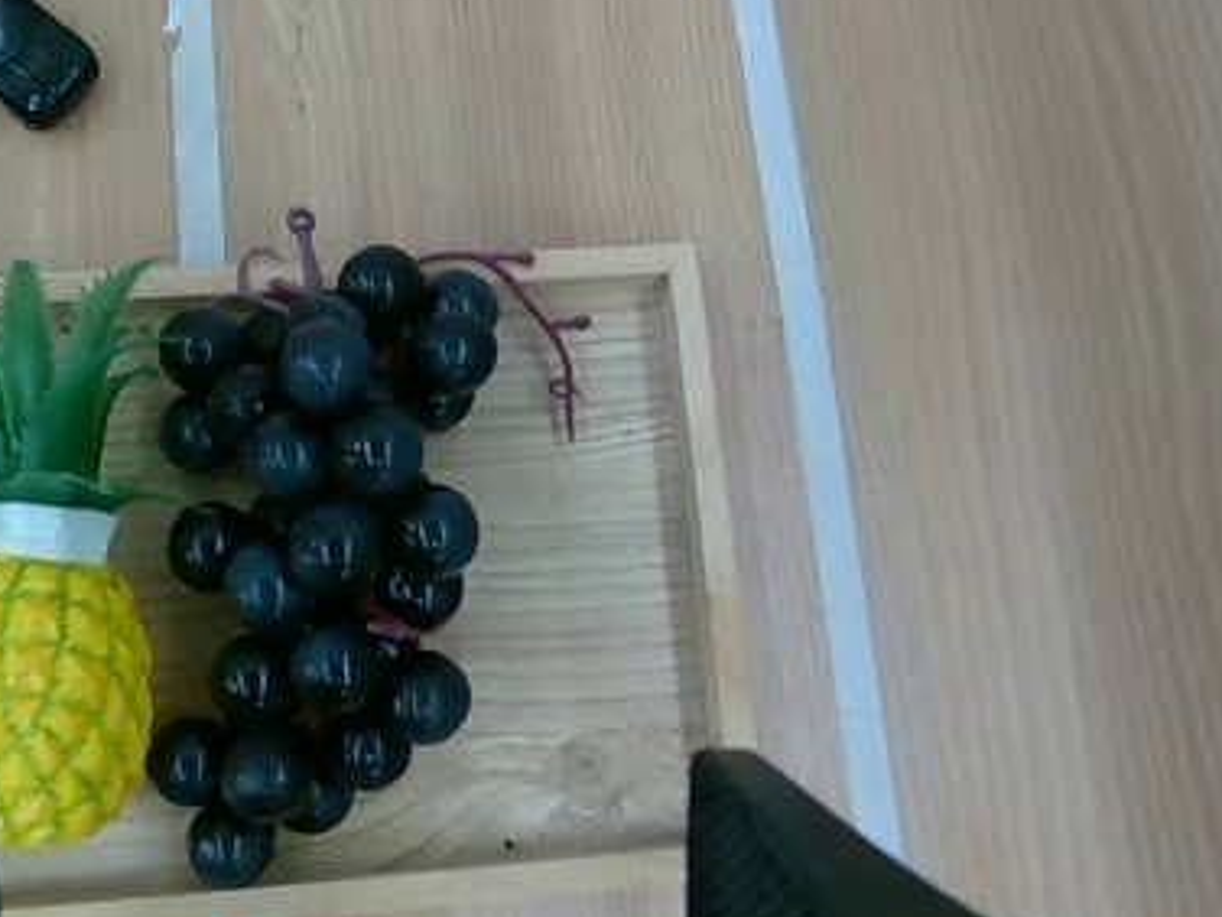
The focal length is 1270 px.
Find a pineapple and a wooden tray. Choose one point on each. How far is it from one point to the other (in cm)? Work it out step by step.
Pineapple: at (21, 661), depth ≈ 25.9 cm
Wooden tray: at (596, 638), depth ≈ 32.5 cm
Offset across the image ≈ 12.4 cm
Depth offset = 32.5 - 25.9 = 6.6 cm
Distance = sqrt(offset across the image^2 + depth offset^2) = sqrt(12.4^2 + 6.6^2) = 14.0 cm
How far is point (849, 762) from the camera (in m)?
0.33
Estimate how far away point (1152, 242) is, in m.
0.37
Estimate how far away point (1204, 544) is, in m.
0.35
